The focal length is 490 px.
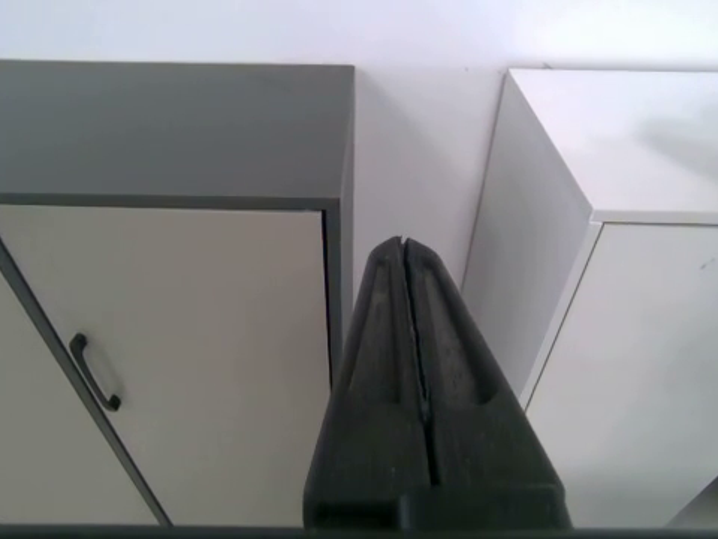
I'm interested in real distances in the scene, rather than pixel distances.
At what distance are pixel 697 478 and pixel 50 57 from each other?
2.680 feet

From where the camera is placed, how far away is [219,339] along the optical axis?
398 mm

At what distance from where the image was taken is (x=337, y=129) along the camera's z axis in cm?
39.3

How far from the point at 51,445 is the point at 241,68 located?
443 mm

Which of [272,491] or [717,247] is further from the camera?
[272,491]

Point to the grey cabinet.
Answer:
(186, 330)

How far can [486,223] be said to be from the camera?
573 mm

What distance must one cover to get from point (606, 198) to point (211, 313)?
288 millimetres

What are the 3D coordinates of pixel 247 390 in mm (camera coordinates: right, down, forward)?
(-100, 107, 444)

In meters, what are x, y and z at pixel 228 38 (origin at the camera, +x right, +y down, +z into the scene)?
(-0.131, -0.230, 0.499)

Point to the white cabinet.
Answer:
(664,345)

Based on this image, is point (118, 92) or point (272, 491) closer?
point (118, 92)

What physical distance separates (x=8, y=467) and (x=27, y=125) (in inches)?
16.20

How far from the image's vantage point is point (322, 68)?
50.5 centimetres

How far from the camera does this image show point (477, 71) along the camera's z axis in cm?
51.8

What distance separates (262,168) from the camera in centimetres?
34.2

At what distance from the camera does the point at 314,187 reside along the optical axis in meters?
0.323

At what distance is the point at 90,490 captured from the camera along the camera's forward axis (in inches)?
23.80

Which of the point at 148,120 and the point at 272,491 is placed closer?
the point at 148,120
